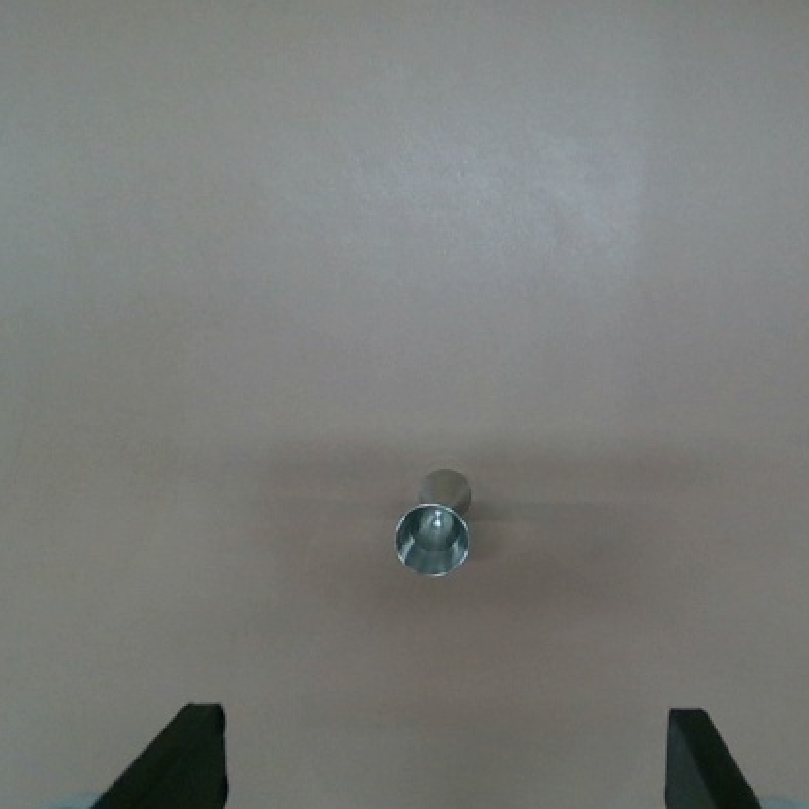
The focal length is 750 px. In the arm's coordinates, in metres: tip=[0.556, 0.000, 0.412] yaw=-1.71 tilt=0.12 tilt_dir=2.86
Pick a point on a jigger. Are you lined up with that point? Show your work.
Jigger: at (433, 534)
Going straight down, the gripper lands at: (492, 403)
Offset right in the picture: about -0.039 m
Offset up in the picture: about -0.071 m
Picture right, in the arm's axes = (cos(yaw), sin(yaw)) = (cos(-1.71), sin(-1.71)) = (-0.139, -0.990)
Picture up, in the arm's axes = (-sin(yaw), cos(yaw)) = (0.990, -0.139)
Move = offset right * picture right + offset up * picture up = -0.039 * (-0.139, -0.990) + (-0.071) * (0.990, -0.139) = (-0.065, 0.048) m
Target = tip + move = (0.556, 0.000) + (-0.065, 0.048) = (0.491, 0.048) m
Distance to move = sqrt((-0.065)^2 + 0.048^2) = 0.081 m
Lined up (within 0.02 m)? 0.081 >= 0.02, so no
